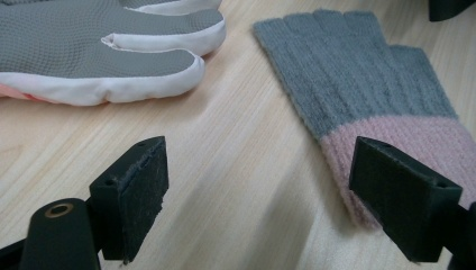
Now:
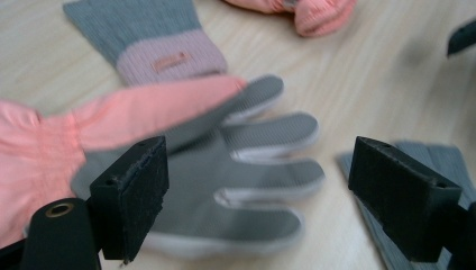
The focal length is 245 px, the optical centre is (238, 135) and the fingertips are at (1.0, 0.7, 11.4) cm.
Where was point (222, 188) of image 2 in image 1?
[112, 34]
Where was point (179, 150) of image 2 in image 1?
out of view
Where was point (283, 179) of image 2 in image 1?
[180, 27]
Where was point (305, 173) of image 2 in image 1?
[205, 20]
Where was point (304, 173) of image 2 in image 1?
[204, 20]
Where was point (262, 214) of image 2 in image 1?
[154, 55]
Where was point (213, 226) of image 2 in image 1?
[101, 66]
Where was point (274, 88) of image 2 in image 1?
out of view
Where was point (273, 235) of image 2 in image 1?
[166, 71]
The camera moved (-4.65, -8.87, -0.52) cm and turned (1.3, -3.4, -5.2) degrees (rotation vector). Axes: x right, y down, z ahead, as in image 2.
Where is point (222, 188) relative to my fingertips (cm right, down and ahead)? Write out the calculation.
Match in image 1: (112, 34)
Lens distortion: small
Corrected for the turn = (112, 34) rotated by (-1.3, 3.4, 5.2) degrees = (140, 33)
Shift in y = 33 − 188 = -155 px
Pixels from centre = 33 − 135 = -102 px
Depth = (focal length × move down − pixels from centre × move ahead) / shift = (245 × (-8.87) − (-102) × (-0.52)) / (-155) = (-2173.15 − 53.04) / (-155) = -2226.19 / (-155) = 14.4 cm
Right of the camera = (x − centre x) × depth / focal length = (222 − 238) × 14.4 / 245 = -0.9 cm
Down from the camera = (y − centre y) × depth / focal length = (188 − 135) × 14.4 / 245 = 3.1 cm
Offset = (right, down, depth) − fingertips = (-0.9, 3.1, 14.4) − (1.0, 0.7, 11.4) = (-1.9, 2.4, 3.0) cm
Is that point where the fingertips would close? no
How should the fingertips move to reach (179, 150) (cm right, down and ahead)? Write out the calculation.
Match in image 1: out of view, so can't triangulate
Estimated depth ≈ 14.4 cm
Right of the camera = (x − centre x) × depth / focal length = (179 − 238) × 14.4 / 245 = -3.5 cm
Down from the camera = (y − centre y) × depth / focal length = (150 − 135) × 14.4 / 245 = 0.9 cm
Offset = (right, down, depth) − fingertips = (-3.5, 0.9, 14.4) − (1.0, 0.7, 11.4) = (-4.5, 0.2, 3.0) cm
Is that point where the fingertips would close? no
